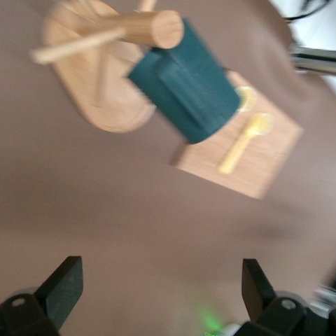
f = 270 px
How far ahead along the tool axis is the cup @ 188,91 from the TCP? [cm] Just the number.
8.1
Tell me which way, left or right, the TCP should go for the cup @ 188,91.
right
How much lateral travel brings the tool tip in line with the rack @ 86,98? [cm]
left: 14.9
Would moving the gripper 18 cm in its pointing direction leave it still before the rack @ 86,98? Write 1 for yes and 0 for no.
1
